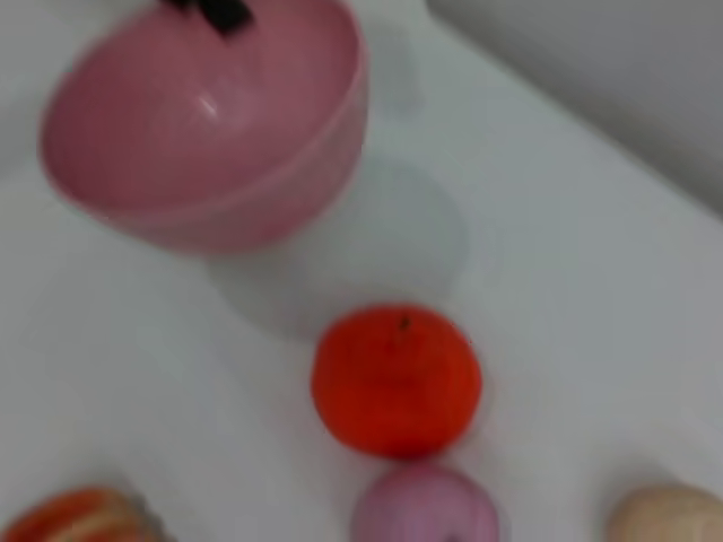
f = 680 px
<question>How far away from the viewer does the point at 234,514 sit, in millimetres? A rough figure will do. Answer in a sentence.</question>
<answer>The point at 234,514 lies at roughly 330 millimeters from the camera.</answer>
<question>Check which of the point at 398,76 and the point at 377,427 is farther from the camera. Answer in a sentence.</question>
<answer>Comparing how far the point at 398,76 and the point at 377,427 are from the camera, the farther is the point at 398,76.</answer>
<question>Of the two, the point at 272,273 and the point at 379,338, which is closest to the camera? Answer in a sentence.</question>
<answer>Between the point at 272,273 and the point at 379,338, the lens is nearest to the point at 379,338.</answer>
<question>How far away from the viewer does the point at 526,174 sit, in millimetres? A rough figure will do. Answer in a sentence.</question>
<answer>The camera is separated from the point at 526,174 by 447 millimeters.</answer>
